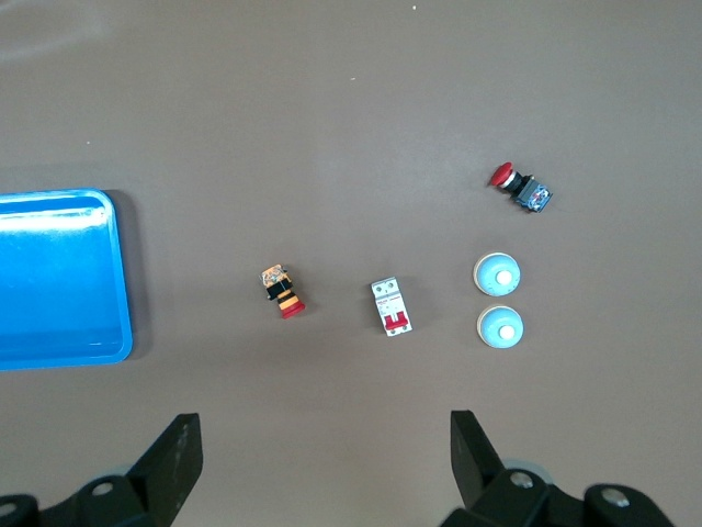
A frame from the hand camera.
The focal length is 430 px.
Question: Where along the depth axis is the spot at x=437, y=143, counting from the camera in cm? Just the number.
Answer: 60.8

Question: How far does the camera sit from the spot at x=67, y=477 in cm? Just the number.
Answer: 69.6

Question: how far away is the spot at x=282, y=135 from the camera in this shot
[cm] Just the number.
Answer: 61.5

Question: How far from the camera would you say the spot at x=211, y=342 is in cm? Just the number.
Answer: 65.7

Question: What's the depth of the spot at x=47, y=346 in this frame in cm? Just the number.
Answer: 66.7

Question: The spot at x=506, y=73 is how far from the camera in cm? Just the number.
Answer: 59.2

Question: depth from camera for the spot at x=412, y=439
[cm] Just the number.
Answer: 66.4

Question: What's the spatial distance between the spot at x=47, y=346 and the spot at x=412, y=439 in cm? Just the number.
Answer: 59.6

